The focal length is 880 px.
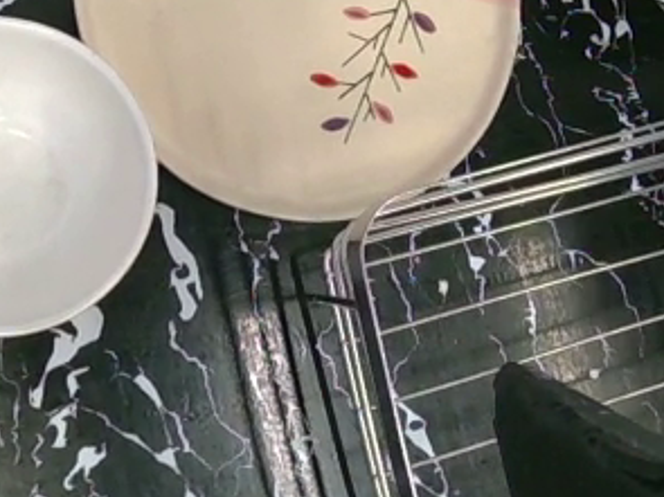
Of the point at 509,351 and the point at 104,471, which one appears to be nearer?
the point at 104,471

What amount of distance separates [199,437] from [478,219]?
0.17m

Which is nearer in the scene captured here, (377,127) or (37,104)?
(37,104)

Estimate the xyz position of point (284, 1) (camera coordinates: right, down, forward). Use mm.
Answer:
(-22, -113, 401)

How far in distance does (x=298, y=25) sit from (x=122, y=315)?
6.04 inches

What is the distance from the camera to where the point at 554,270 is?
0.44 m

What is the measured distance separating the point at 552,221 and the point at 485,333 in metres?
0.07

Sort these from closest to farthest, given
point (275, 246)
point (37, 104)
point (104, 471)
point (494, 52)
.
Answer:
point (37, 104)
point (104, 471)
point (275, 246)
point (494, 52)

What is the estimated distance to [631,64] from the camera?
0.47 m

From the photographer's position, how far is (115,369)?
0.37 metres

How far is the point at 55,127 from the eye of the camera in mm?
351

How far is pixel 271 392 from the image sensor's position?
1.288 ft

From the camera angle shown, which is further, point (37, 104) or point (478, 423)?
point (478, 423)

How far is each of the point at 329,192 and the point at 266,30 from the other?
7.9 centimetres

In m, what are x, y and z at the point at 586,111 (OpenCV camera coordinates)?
(0.127, -0.069, 0.454)

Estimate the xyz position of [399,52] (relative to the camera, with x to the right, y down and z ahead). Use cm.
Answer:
(3.1, -9.1, 41.6)

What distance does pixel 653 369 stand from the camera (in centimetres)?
45.5

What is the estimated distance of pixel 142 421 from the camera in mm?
374

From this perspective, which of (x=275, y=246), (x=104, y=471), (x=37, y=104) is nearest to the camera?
(x=37, y=104)

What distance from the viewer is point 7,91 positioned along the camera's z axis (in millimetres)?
337

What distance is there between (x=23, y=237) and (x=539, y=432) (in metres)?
0.28

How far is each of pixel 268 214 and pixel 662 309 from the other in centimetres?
21.4

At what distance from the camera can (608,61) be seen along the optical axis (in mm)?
461
